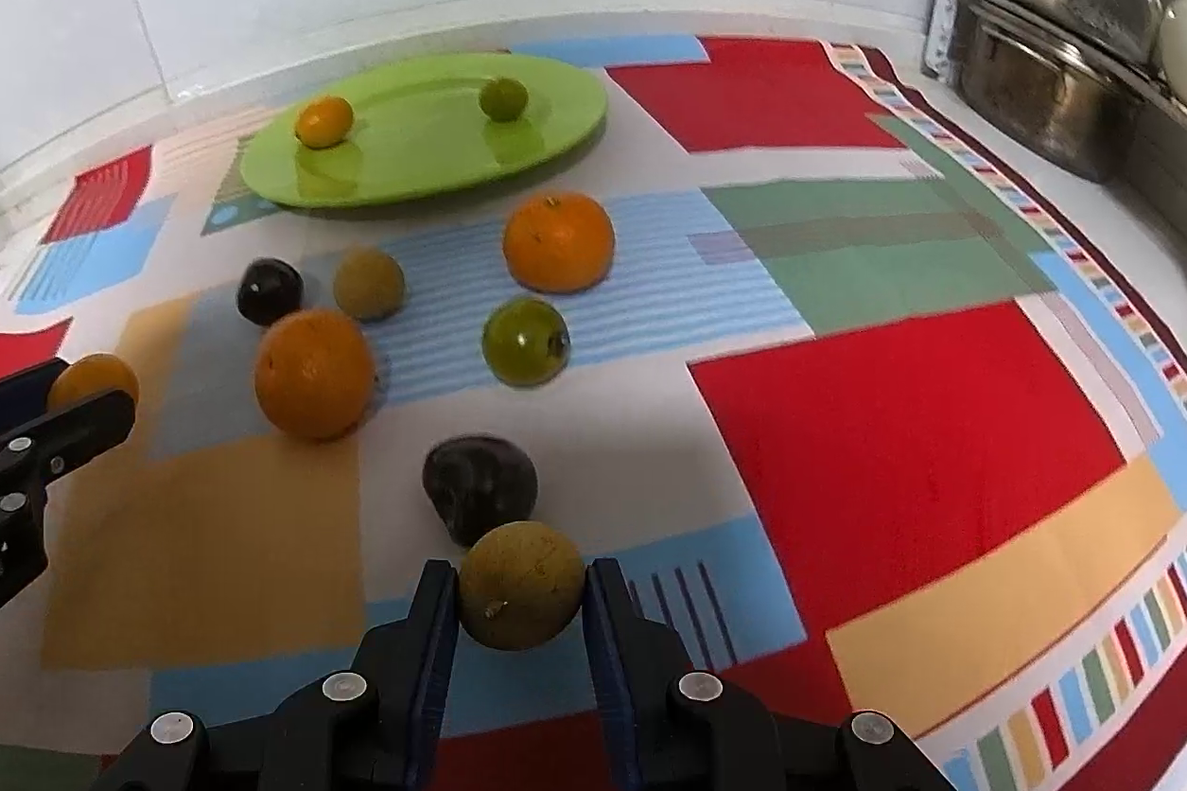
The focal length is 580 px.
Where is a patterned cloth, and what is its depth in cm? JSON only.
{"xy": [919, 423], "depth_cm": 16.9}
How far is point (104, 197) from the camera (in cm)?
33.9
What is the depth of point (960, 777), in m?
0.10
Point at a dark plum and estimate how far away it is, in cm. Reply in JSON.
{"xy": [480, 486], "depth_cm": 14.3}
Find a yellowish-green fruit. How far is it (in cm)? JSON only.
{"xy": [519, 595], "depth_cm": 10.4}
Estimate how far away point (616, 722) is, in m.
0.08
